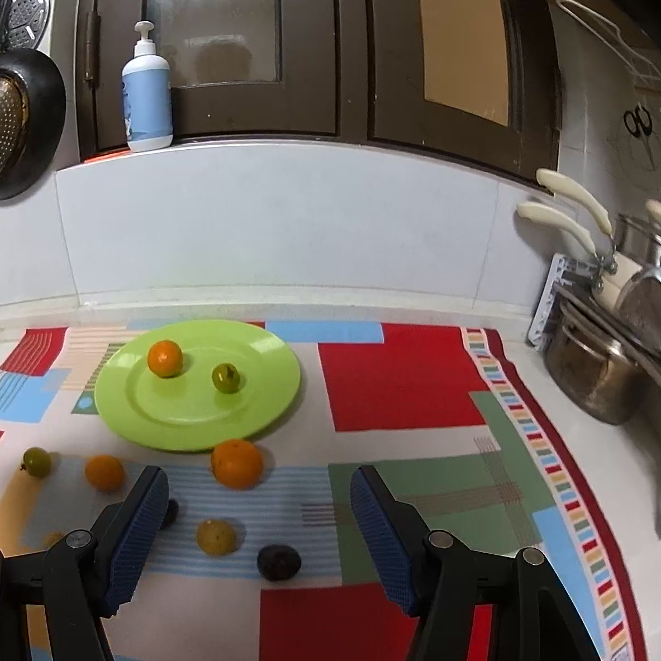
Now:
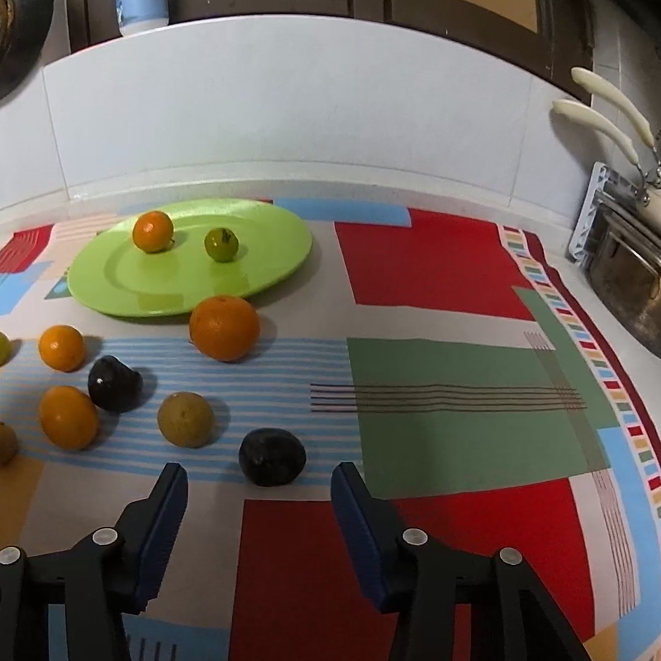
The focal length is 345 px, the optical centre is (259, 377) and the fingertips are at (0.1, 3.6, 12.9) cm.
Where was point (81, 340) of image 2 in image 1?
[122, 469]
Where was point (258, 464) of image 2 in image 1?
[269, 567]
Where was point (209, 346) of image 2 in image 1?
[227, 481]
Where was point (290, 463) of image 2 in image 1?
[291, 566]
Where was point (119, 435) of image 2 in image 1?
[163, 546]
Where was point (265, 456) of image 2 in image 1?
[274, 562]
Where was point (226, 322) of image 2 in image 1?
[239, 464]
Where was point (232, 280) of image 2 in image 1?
[237, 415]
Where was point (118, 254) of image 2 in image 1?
[135, 375]
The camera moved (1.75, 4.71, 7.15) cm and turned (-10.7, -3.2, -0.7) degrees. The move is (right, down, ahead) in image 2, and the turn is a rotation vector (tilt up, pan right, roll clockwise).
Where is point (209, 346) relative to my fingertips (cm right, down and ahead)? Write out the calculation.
Same point in image 1: (227, 481)
Lens distortion: too large to triangulate
Depth by eye: about 18.9 cm
Right of the camera = (x - centre x) * depth / focal length = (209 - 259) * 18.9 / 345 = -2.7 cm
Down from the camera = (y - centre y) * depth / focal length = (346 - 377) * 18.9 / 345 = -1.7 cm
From the fingertips = (right, down, depth) - fingertips = (-2.7, -1.7, 18.9) - (0.1, 3.6, 12.9) = (-2.8, -5.3, 6.0) cm
Between the fingers? no
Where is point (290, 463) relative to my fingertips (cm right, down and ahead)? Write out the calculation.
Same point in image 1: (291, 566)
Lens distortion: too large to triangulate
Depth by eye: about 14.0 cm
Right of the camera = (x - centre x) * depth / focal length = (290 - 259) * 14.0 / 345 = 1.3 cm
Down from the camera = (y - centre y) * depth / focal length = (463 - 377) * 14.0 / 345 = 3.5 cm
From the fingertips = (right, down, depth) - fingertips = (1.3, 3.5, 14.0) - (0.1, 3.6, 12.9) = (1.2, -0.1, 1.1) cm
Between the fingers? maybe
